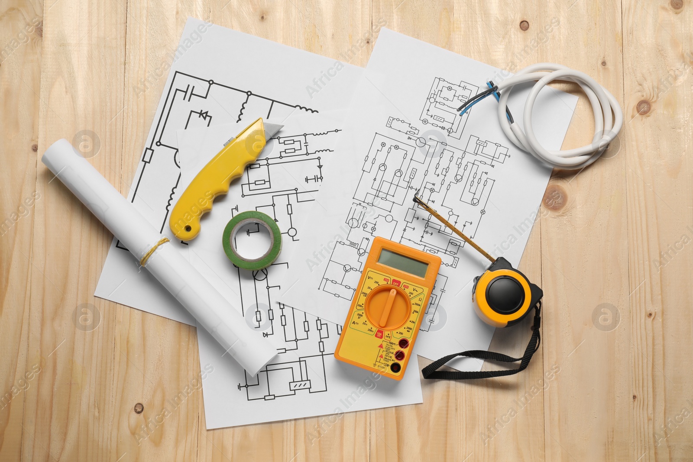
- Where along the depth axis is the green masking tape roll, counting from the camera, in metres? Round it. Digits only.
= 0.62
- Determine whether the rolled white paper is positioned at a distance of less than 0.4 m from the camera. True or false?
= False
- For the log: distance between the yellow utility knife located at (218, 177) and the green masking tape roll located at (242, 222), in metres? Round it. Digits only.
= 0.05
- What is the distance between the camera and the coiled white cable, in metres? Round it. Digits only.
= 0.63
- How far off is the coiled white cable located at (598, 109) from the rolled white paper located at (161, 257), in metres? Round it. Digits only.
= 0.46
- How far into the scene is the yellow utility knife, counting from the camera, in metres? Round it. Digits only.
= 0.62
